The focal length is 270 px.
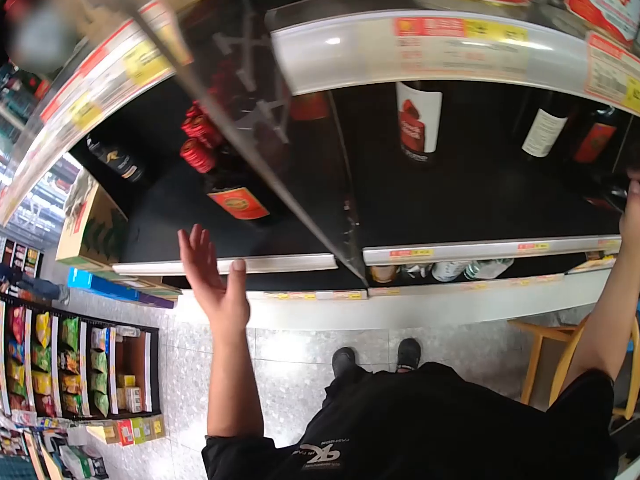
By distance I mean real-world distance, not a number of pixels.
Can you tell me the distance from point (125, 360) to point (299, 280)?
1.895 metres

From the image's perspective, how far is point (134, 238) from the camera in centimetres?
53.5

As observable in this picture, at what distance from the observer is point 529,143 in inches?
12.33

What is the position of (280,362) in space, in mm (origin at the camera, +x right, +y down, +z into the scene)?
(-228, 703, 1428)

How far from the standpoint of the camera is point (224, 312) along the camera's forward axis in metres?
0.314

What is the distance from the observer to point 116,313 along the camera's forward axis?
72.14 inches

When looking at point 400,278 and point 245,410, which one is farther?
point 400,278

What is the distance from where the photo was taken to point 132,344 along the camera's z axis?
5.140ft

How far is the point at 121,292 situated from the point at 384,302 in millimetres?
854

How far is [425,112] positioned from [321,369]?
1391 mm

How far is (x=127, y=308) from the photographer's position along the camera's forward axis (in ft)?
5.979

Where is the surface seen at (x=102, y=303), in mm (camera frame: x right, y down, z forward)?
(-2188, 604, 1997)

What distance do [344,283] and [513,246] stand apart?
1.312 feet

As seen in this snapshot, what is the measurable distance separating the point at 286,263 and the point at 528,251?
0.384 meters

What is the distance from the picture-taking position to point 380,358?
1.314 meters

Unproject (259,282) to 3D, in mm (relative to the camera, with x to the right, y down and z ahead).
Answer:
(-154, 108, 673)

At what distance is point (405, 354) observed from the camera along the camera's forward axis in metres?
1.255

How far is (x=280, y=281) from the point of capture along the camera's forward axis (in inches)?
26.00

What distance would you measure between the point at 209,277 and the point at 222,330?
73 mm
